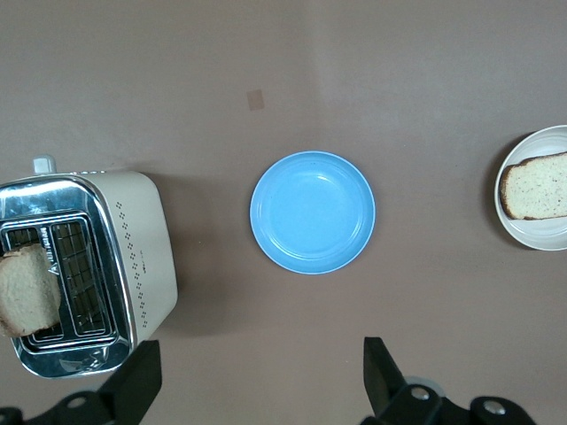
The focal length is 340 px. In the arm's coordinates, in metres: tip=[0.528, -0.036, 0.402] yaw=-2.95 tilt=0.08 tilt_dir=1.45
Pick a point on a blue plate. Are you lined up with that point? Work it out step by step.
Blue plate: at (312, 208)
Going straight down, the gripper lands at: (286, 213)
Error right in the picture ~ 0.042 m
Error up in the picture ~ 0.008 m
Picture right, in the arm's axes = (cos(yaw), sin(yaw)) = (cos(-2.95), sin(-2.95)) = (-0.982, -0.190)
Picture up, in the arm's axes = (-sin(yaw), cos(yaw)) = (0.190, -0.982)
Move = error right * picture right + error up * picture up = 0.042 * (-0.982, -0.190) + 0.008 * (0.190, -0.982) = (-0.040, -0.016) m
Goal = tip + move = (0.528, -0.036) + (-0.040, -0.016) = (0.488, -0.052) m
Distance to move = sqrt((-0.040)**2 + (-0.016)**2) = 0.043 m
Lined up (within 0.02 m)? 0.043 >= 0.02, so no
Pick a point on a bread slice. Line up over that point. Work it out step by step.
Bread slice: at (30, 292)
Going straight down, the gripper lands at: (286, 213)
Error right in the picture ~ -0.291 m
Error up in the picture ~ -0.057 m
Picture right, in the arm's axes = (cos(yaw), sin(yaw)) = (cos(-2.95), sin(-2.95)) = (-0.982, -0.190)
Picture up, in the arm's axes = (-sin(yaw), cos(yaw)) = (0.190, -0.982)
Move = error right * picture right + error up * picture up = -0.291 * (-0.982, -0.190) + (-0.057) * (0.190, -0.982) = (0.275, 0.111) m
Goal = tip + move = (0.528, -0.036) + (0.275, 0.111) = (0.803, 0.075) m
Distance to move = sqrt(0.275**2 + 0.111**2) = 0.297 m
Already lined up (within 0.02 m)? 0.297 >= 0.02, so no
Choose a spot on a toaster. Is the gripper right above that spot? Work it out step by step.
Toaster: at (97, 221)
Going straight down, the gripper lands at: (286, 213)
Error right in the picture ~ -0.212 m
Error up in the picture ~ 0.022 m (measured parallel to the ground, though from here the point appears below the landing spot)
Picture right, in the arm's axes = (cos(yaw), sin(yaw)) = (cos(-2.95), sin(-2.95)) = (-0.982, -0.190)
Picture up, in the arm's axes = (-sin(yaw), cos(yaw)) = (0.190, -0.982)
Move = error right * picture right + error up * picture up = -0.212 * (-0.982, -0.190) + 0.022 * (0.190, -0.982) = (0.212, 0.019) m
Goal = tip + move = (0.528, -0.036) + (0.212, 0.019) = (0.740, -0.017) m
Distance to move = sqrt(0.212**2 + 0.019**2) = 0.213 m
Lined up (within 0.02 m)? 0.213 >= 0.02, so no
